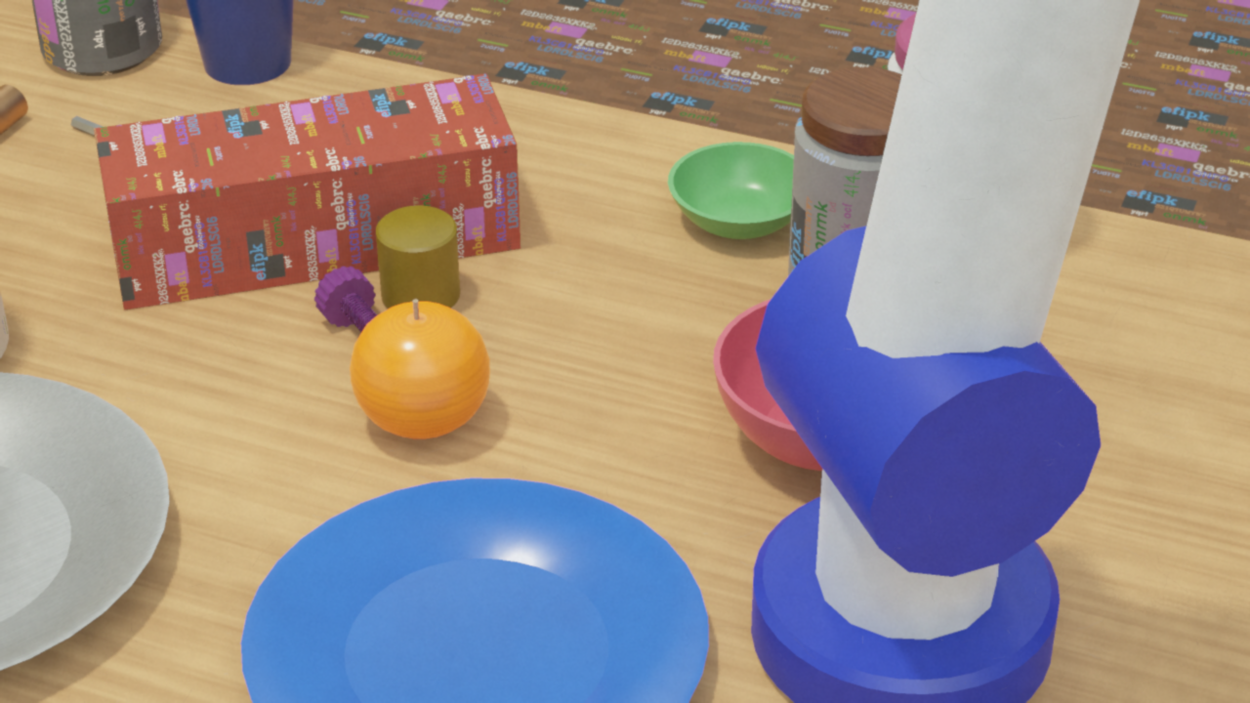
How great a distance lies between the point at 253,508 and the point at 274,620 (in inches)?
3.55

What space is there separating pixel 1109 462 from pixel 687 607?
0.752ft

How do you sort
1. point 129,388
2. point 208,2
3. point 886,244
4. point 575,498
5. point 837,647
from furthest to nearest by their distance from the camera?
point 208,2
point 129,388
point 575,498
point 837,647
point 886,244

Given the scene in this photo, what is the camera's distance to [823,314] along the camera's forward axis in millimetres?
921

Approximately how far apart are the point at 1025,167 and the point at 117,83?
0.703 meters

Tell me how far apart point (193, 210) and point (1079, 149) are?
19.87 inches

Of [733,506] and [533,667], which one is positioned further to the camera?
[733,506]

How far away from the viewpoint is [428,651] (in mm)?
1003

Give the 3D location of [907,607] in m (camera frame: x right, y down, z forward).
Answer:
(0.114, 0.103, 0.955)

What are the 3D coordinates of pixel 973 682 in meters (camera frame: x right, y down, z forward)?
(0.139, 0.133, 0.949)

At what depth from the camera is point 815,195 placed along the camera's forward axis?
1140 mm

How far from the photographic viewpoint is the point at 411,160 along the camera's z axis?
119.4 centimetres

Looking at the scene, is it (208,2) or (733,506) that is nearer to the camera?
(733,506)

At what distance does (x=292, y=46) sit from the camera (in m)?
1.412

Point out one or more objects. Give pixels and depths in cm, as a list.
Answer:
- bowl [734, 188]: 128.1 cm
- cylinder [418, 257]: 117.3 cm

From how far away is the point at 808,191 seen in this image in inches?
45.01

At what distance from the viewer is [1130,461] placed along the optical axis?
1.108m

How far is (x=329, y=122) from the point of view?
1.219m
